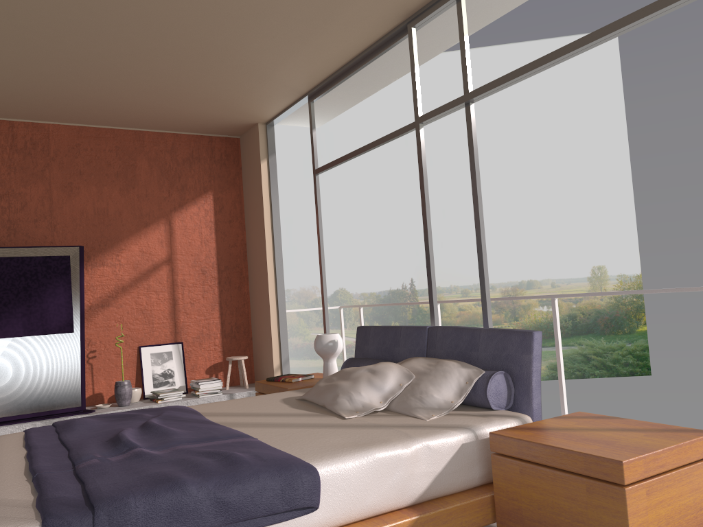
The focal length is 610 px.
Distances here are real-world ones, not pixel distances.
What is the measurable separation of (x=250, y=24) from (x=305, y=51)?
2.09ft

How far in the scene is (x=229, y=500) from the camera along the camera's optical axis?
2002mm

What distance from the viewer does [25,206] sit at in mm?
5980

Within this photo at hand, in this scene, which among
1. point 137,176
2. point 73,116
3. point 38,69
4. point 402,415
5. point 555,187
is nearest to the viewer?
point 402,415

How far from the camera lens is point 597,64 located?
22503mm

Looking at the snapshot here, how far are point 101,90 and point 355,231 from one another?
18416 mm

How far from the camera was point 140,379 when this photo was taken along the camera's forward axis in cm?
639

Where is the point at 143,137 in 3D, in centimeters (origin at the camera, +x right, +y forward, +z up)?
(-226, 662, 137)

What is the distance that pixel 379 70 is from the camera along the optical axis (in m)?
5.40

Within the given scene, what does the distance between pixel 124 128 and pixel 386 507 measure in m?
5.45

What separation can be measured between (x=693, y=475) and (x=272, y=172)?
528cm

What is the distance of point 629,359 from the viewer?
71.7 ft

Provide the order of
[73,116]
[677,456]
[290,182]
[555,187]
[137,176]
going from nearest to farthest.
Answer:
[677,456] → [73,116] → [137,176] → [555,187] → [290,182]

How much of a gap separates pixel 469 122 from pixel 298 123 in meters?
3.25

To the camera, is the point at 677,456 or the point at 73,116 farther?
the point at 73,116

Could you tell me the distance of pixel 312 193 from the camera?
24009 mm

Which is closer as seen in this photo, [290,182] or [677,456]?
[677,456]

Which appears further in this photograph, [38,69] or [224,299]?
[224,299]

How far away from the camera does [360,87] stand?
5805 mm

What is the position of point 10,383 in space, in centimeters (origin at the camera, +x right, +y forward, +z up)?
(-301, 539, -106)

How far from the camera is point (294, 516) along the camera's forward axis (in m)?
2.13

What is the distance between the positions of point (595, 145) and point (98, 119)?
20089 millimetres

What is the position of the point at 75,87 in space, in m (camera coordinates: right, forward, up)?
(-2.40, 5.29, 1.53)
